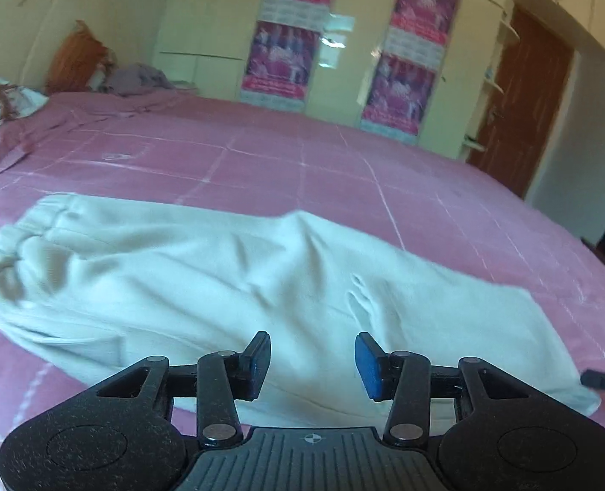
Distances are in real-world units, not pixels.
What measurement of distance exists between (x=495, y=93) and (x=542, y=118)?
0.691m

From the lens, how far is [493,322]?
289 mm

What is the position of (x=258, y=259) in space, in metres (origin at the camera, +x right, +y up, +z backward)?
(-0.044, -0.014, -0.317)

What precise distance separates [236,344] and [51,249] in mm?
179

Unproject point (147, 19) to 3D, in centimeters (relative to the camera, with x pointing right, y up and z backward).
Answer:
(-91.6, 134.4, -136.5)

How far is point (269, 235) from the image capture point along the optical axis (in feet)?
1.195

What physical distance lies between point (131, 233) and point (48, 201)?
11.1 cm

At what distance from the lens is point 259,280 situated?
28.6 cm

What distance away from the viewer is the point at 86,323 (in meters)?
0.171

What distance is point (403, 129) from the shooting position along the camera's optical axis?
6.650 feet

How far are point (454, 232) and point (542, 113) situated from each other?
3.115 meters

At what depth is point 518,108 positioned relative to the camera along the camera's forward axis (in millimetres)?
2369

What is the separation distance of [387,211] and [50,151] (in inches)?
26.76

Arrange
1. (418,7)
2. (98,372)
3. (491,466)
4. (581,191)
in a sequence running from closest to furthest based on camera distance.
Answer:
(491,466) → (98,372) → (418,7) → (581,191)

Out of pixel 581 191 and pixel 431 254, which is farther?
pixel 581 191

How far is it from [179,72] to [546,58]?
3.272 metres

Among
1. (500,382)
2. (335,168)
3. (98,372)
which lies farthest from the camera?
(335,168)

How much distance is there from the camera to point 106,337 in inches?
6.35

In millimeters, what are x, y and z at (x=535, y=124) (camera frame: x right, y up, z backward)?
(2346, 1273, -2439)

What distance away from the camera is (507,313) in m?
0.306

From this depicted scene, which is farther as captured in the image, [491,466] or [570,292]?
[570,292]

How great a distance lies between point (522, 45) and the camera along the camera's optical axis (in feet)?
6.581

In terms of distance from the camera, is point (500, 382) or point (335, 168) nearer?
point (500, 382)
